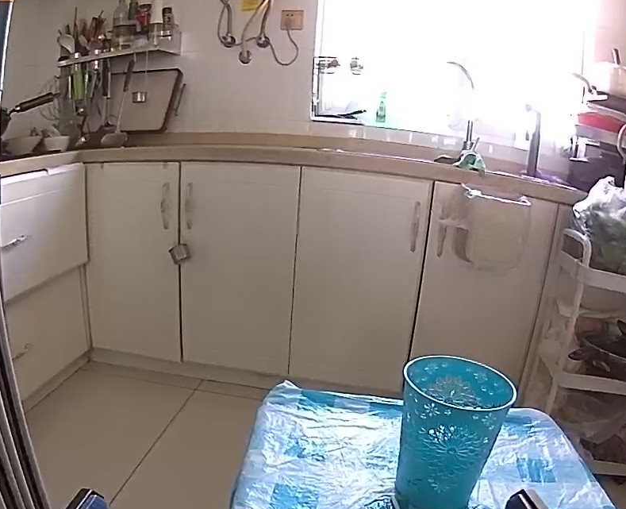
delta depth the spot at (535, 204) vs the spot at (452, 431)? (in metres) Just the number.
0.79
What's the camera's distance to the spot at (132, 215)? (in metres) Just the number.
1.47
Relative to the camera, is the spot at (390, 72) farther off than the spot at (33, 257)?
Yes
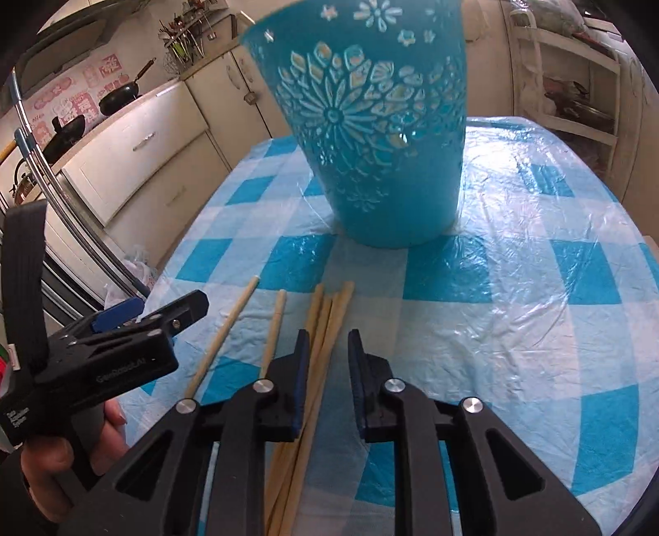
What's the camera's distance to the spot at (131, 370)? (in metres) Just the number.
0.08
Relative to the camera, is the spot at (393, 438) farther off than the spot at (273, 234)?
No
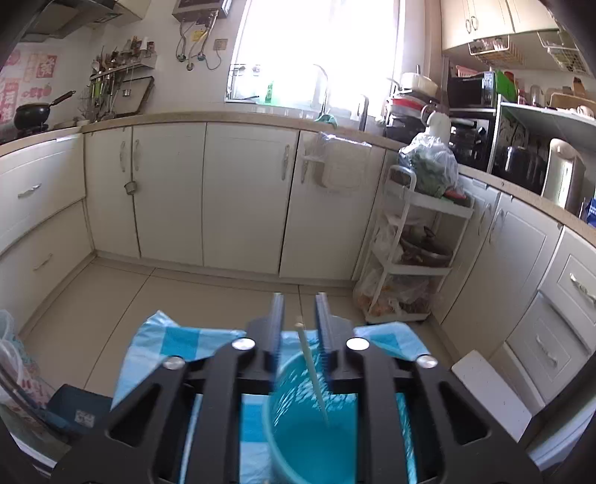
What's the camera's distance to the spot at (228, 376)? (in metres) Just the number.
0.06
Relative to the camera, is the spot at (374, 95) farther off than the spot at (489, 271)?
Yes
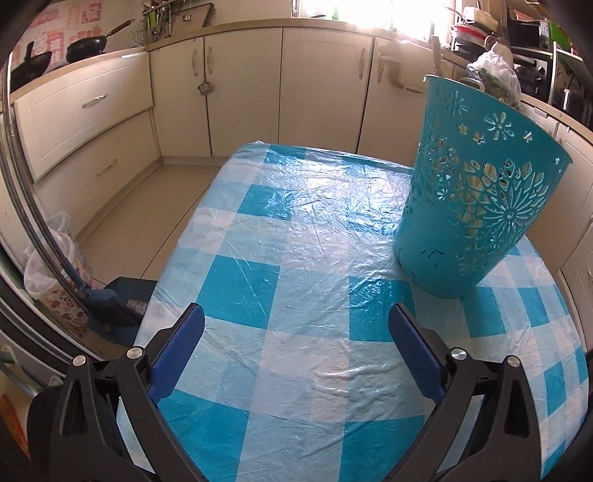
What's the camera's distance to the spot at (156, 199)? (in metres) Just the number.
0.95
Relative to the camera, is the spot at (191, 104) farther off than the spot at (307, 371)?
Yes
